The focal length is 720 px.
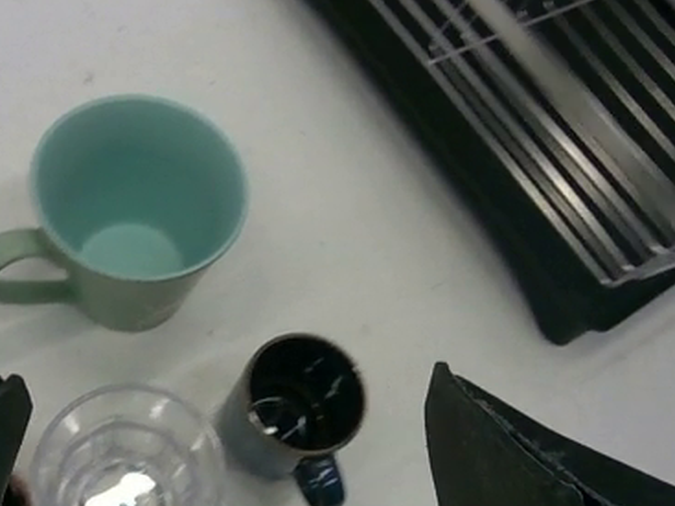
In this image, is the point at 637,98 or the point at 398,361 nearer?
the point at 398,361

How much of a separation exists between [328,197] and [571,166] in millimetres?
166

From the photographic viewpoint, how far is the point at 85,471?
36.8cm

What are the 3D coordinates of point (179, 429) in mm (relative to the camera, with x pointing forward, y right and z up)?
(388, -88, -99)

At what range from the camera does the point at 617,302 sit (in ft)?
1.528

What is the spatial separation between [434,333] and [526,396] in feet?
0.238

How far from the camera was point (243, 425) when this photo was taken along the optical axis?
348 mm

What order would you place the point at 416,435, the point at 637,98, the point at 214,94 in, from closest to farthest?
the point at 416,435, the point at 214,94, the point at 637,98

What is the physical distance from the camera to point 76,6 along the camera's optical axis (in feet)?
1.706

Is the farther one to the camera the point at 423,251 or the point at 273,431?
the point at 423,251

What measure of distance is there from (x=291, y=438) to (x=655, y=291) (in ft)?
0.846

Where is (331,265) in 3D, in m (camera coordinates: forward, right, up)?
(0.480, -0.005, -0.009)

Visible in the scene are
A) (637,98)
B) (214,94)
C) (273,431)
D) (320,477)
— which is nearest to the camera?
(320,477)

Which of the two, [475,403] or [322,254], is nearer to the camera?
[475,403]

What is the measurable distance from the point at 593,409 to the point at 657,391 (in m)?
0.056

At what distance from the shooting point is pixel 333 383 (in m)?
0.380

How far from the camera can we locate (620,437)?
0.487m

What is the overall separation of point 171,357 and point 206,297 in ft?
0.152

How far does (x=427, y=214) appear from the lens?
525 mm

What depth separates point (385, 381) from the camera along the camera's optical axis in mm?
452

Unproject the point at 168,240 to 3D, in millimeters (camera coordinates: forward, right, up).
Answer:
(439, -105, 8)

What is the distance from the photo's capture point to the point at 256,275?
46.0 centimetres

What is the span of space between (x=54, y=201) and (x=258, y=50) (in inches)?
9.78
